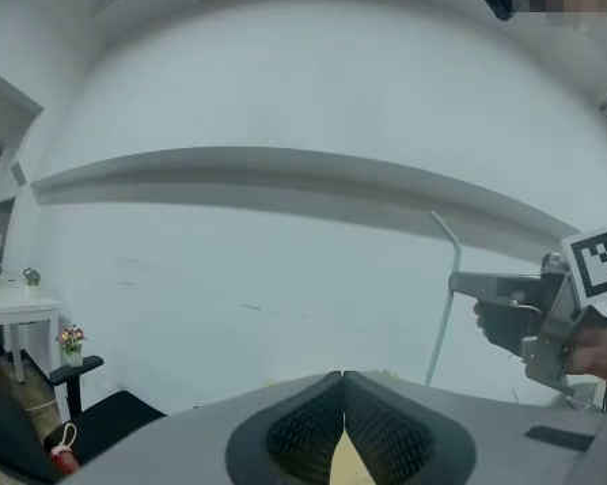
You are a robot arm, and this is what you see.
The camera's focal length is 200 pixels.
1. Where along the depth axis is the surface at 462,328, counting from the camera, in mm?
579 mm
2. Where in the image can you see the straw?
446,311
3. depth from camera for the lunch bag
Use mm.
Not in view
